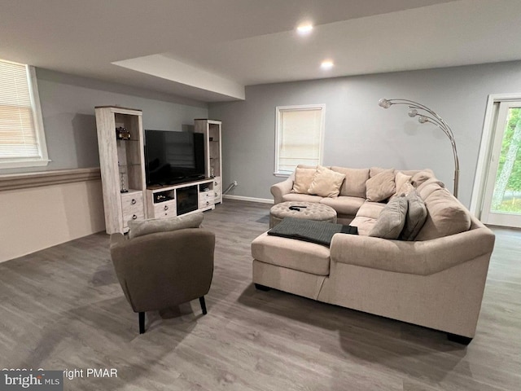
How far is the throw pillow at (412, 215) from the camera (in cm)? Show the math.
Opposite edges: (415, 189), (408, 241)
Real size: about 38.3 cm
Size in the image = sqrt((415 - 408)^2 + (241 - 189)^2) = 52 px
Focal length: about 260 px
Distance = focal length * real size / size in the image = 260 * 38.3 / 52 = 191.5 cm
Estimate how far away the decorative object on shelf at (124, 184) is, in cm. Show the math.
Opposite edges: (123, 172), (124, 192)
Real size: about 30.6 cm
Size in the image = sqrt((124 - 123)^2 + (192 - 172)^2) = 20 px
Distance = focal length * real size / size in the image = 260 * 30.6 / 20 = 397.8 cm
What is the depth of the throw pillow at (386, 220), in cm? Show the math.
Opposite edges: (404, 195), (381, 238)
Real size: about 35.5 cm
Size in the image = sqrt((404 - 381)^2 + (238 - 195)^2) = 49 px
Distance = focal length * real size / size in the image = 260 * 35.5 / 49 = 188.4 cm
